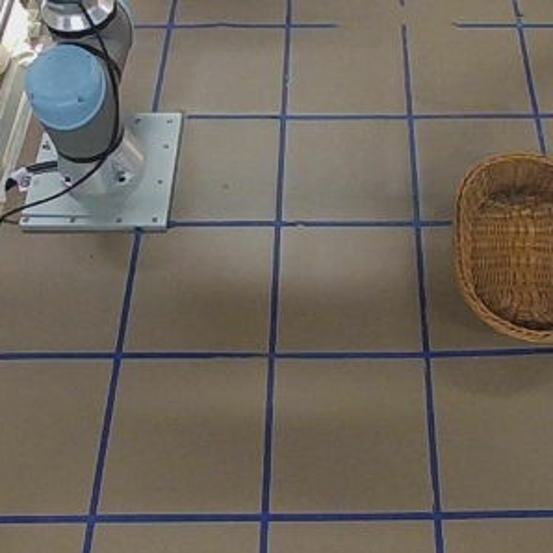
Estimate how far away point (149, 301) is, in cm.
111.5
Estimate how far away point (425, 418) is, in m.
1.013
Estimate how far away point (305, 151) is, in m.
1.263
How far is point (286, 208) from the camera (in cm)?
120.0
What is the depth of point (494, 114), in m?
1.302
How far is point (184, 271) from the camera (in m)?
1.140
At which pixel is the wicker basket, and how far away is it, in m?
(533, 244), 1.139 m
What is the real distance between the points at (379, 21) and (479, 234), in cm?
55.7
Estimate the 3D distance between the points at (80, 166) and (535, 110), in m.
0.829
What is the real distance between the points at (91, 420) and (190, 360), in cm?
16.4
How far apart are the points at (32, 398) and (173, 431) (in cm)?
22.4
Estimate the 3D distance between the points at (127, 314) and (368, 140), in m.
0.530
